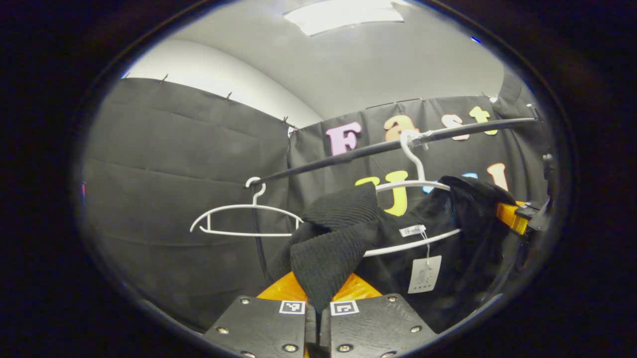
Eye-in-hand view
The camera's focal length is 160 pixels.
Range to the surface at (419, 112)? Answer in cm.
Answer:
85.1
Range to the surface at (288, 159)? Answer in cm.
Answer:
134.1
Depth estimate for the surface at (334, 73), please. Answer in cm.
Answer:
165.2
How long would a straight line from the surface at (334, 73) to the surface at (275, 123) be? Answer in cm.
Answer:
123.9
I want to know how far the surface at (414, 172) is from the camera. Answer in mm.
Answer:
796
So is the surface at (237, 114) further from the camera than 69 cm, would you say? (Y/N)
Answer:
Y
